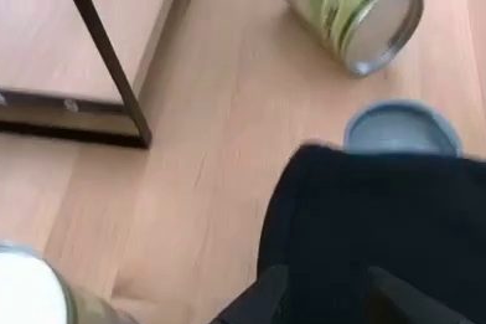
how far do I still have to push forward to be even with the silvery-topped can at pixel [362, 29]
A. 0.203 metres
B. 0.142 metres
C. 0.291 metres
A
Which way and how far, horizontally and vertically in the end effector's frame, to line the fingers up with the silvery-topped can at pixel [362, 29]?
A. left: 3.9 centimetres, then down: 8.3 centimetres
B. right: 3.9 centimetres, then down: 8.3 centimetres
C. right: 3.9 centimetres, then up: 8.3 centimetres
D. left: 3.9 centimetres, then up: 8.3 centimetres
C
